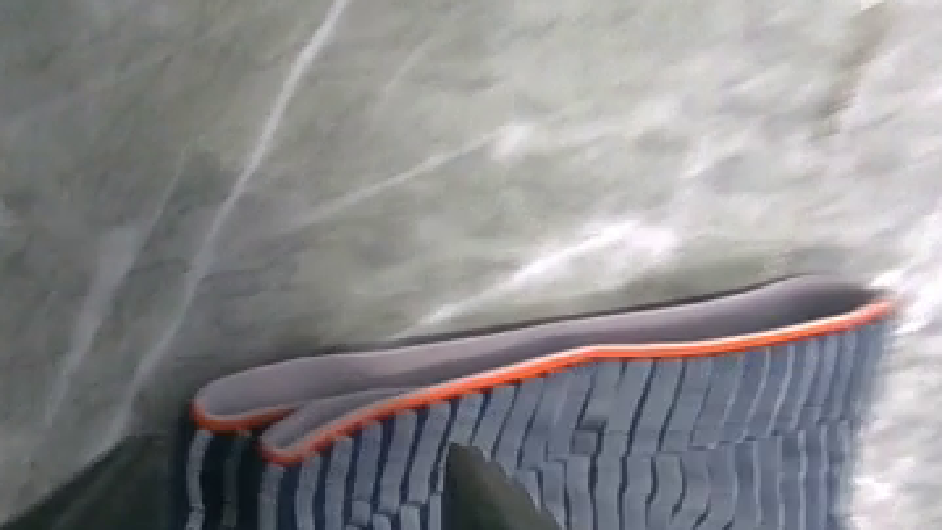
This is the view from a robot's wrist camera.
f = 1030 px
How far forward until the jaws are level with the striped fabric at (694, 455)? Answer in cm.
About 4.5 cm
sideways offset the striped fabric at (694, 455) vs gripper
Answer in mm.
Right by 83 mm
